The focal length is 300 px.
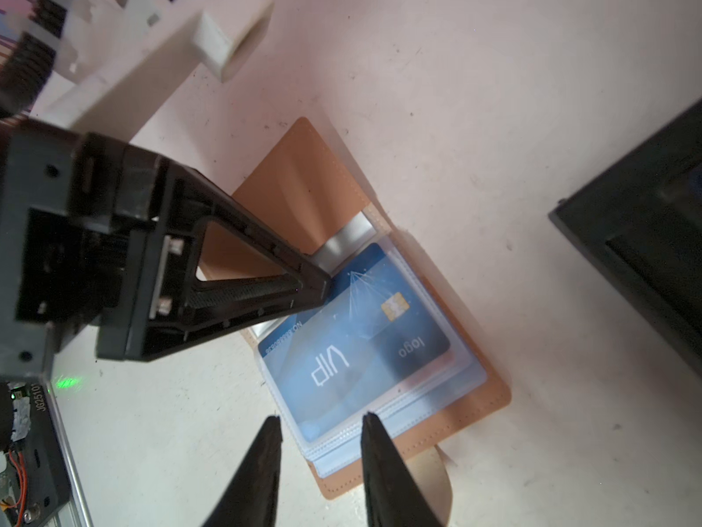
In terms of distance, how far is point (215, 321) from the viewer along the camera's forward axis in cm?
11.1

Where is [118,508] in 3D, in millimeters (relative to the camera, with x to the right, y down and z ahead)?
(-178, 176, 208)

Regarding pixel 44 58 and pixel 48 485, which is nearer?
pixel 44 58

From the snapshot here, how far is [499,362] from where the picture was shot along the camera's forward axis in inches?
5.19

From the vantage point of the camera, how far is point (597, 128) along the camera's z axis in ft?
0.41

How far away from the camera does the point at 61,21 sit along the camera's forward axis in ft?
0.29

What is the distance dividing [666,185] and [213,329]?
14.1cm

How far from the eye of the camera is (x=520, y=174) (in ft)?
0.43

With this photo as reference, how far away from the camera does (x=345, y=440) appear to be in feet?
0.46

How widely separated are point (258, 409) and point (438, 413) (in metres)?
0.10

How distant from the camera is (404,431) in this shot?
0.440 ft

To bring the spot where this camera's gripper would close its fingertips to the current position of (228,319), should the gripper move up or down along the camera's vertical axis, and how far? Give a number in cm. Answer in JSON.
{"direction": "up", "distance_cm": 2.9}

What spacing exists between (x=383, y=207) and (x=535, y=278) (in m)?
0.07

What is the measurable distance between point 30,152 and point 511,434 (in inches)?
7.08

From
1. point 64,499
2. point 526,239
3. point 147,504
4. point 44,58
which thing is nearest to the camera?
point 44,58

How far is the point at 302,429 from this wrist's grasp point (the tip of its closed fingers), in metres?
0.06

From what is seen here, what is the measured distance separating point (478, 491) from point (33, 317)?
17.0 cm

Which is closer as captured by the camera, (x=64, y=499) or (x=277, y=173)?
(x=277, y=173)

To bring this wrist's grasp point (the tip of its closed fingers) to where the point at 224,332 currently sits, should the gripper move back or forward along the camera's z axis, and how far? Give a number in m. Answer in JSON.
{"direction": "forward", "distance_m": 0.020}

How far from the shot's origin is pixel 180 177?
89 millimetres

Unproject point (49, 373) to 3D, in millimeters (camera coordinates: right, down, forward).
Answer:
(-82, 28, 72)

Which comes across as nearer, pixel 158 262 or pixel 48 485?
pixel 158 262

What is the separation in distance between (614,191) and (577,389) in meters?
0.07

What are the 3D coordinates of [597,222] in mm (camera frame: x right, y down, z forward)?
(71, -11, 94)

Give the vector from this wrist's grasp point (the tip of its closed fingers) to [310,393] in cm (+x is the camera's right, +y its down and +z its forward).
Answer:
(-1.0, 1.1, 5.3)

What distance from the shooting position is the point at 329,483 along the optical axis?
0.14 metres

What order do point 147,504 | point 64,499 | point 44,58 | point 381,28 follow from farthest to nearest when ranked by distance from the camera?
1. point 64,499
2. point 147,504
3. point 381,28
4. point 44,58
